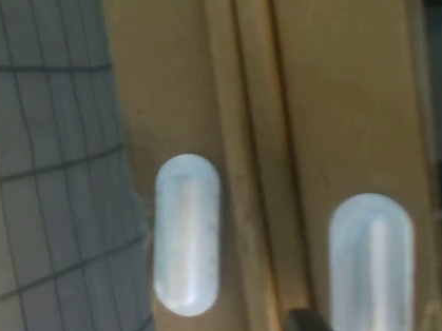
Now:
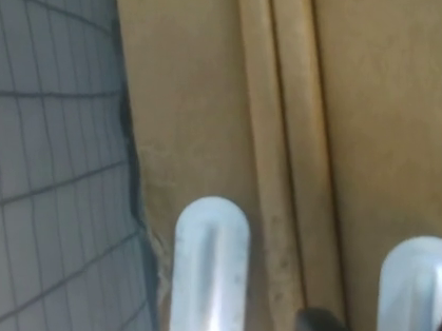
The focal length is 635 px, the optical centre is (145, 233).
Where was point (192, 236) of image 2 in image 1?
[170, 192]
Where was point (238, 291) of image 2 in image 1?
[212, 240]
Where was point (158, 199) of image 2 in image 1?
[141, 159]
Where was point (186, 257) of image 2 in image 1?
[165, 211]
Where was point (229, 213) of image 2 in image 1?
[202, 168]
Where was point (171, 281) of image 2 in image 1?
[153, 231]
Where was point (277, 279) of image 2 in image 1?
[244, 229]
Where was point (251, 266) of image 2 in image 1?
[223, 217]
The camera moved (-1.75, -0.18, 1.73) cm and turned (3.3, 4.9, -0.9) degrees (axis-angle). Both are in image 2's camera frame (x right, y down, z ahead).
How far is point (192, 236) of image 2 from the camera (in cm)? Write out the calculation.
In image 1: (170, 192)
Lens distortion: small
Without the rotation = (170, 192) rotated by (-3.3, -4.9, 0.9) degrees = (116, 229)
Parallax in x = 116 − 192 = -76 px
Pixels from centre = 116 − 145 = -29 px
Depth = (focal length × move right − pixels from centre × move ahead) ÷ parallax = (635 × (-1.75) − (-29) × 1.73) ÷ (-76) = (-1111.25 − (-50.17)) ÷ (-76) = -1061.08 ÷ (-76) = 14.0 cm
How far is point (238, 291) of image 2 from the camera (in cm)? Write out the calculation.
In image 1: (212, 240)
Lens distortion: small
Without the rotation = (212, 240) rotated by (-3.3, -4.9, 0.9) degrees = (157, 277)
Parallax in x = 157 − 238 = -81 px
Pixels from centre = 157 − 145 = 12 px
Depth = (focal length × move right − pixels from centre × move ahead) ÷ parallax = (635 × (-1.75) − 12 × 1.73) ÷ (-81) = (-1111.25 − 20.76) ÷ (-81) = -1132.01 ÷ (-81) = 14.0 cm
